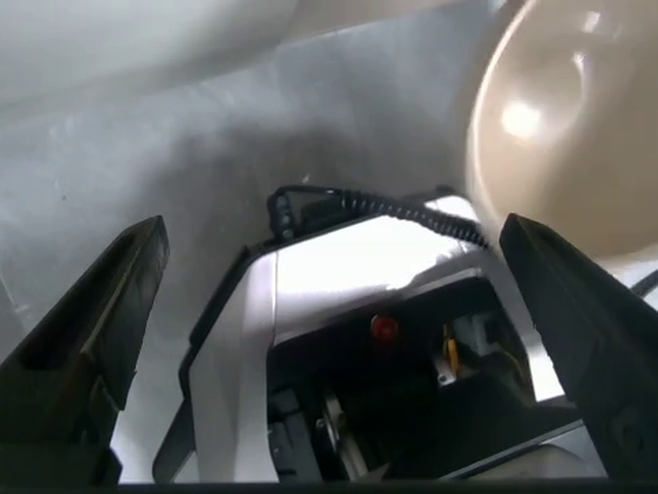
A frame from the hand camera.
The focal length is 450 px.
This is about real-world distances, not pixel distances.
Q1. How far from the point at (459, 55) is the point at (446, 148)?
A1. 140 mm

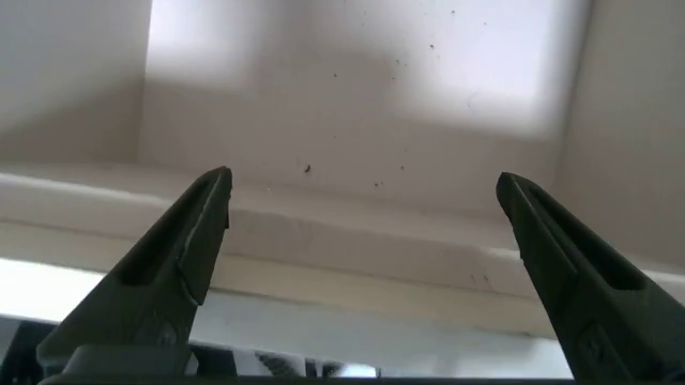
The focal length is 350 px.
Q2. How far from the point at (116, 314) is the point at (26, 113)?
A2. 179 mm

